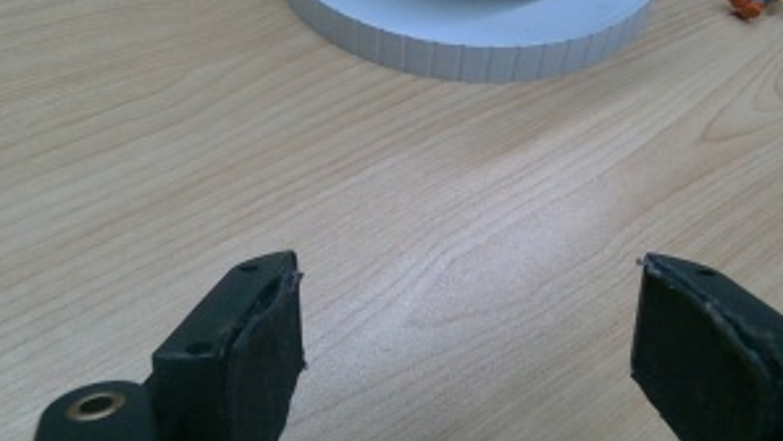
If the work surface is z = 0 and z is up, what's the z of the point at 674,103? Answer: approx. 0 inches
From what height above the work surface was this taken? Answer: approx. 5 inches
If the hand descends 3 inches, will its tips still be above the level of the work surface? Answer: no
